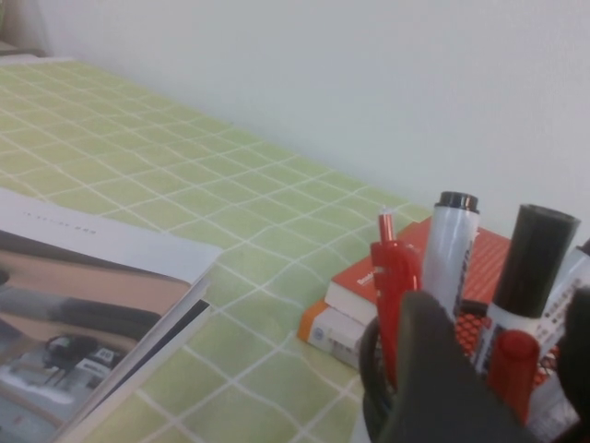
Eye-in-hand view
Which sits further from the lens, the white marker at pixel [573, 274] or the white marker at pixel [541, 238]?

I think the white marker at pixel [573, 274].

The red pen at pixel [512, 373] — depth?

I'd say 11.6 cm.

